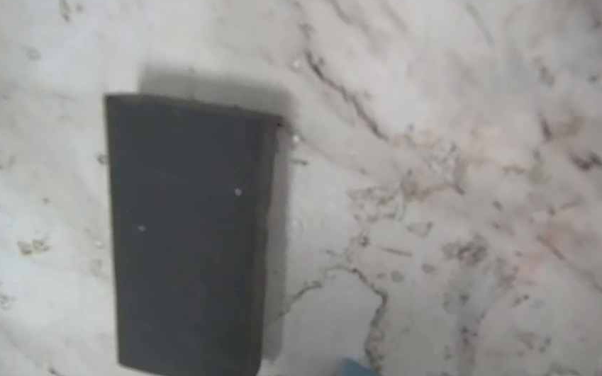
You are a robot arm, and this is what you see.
What is the distance between the camera and point x=443, y=258? Tell me briefly. 78 millimeters.
What's the 3D distance point x=443, y=258 to point x=259, y=98? Tell me briefly. That's roughly 39 millimeters.
Tell me the distance from the viewpoint to point x=291, y=159. Tell me briefly. Maybe 82 millimeters.
So how far away from us is point x=559, y=209 in this picture? Tell me briefly. Maybe 73 millimeters.
